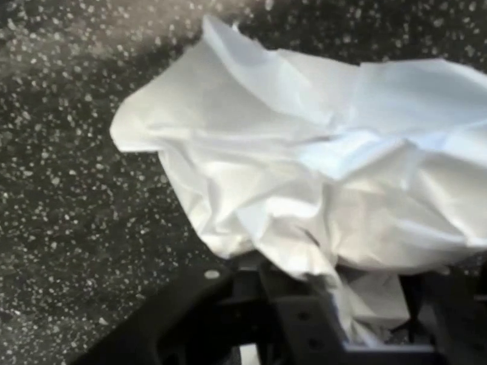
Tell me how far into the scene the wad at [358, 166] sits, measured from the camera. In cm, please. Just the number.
12.8
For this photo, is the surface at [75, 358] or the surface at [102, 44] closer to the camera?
surface at [75, 358]
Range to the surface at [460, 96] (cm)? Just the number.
12.4
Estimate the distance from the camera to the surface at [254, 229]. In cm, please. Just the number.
13.4
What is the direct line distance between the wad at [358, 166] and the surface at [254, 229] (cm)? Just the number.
3.6
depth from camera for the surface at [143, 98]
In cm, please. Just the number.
15.3
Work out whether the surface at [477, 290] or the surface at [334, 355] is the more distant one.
surface at [477, 290]
